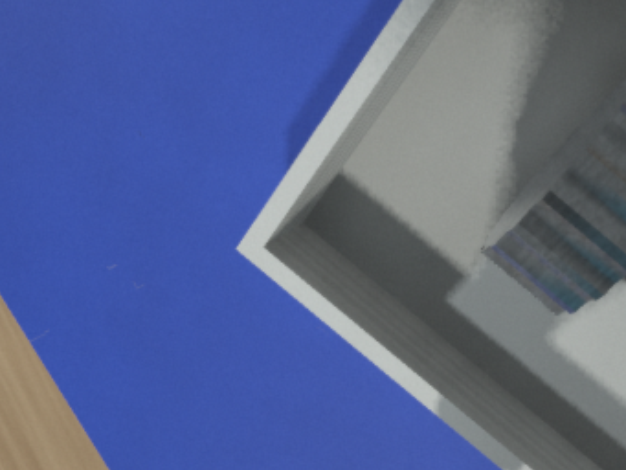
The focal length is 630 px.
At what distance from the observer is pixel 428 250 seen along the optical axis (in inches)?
5.02

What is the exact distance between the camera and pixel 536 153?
0.376 feet

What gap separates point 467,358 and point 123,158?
0.299 ft

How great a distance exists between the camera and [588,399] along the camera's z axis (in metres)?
0.123

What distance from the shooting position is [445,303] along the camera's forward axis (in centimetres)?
12.9

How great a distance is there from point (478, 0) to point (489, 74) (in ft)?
0.043

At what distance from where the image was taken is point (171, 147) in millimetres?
148

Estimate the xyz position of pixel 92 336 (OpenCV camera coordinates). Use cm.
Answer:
(-5.7, 2.7, 17.2)

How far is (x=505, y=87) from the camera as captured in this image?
0.374 feet

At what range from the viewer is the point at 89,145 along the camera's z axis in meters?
0.156

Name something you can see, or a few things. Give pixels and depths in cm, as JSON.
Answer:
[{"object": "tray", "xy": [621, 366], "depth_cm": 11.8}]

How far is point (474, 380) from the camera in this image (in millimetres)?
125

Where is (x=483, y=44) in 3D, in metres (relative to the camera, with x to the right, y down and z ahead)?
(0.031, -0.035, 0.114)
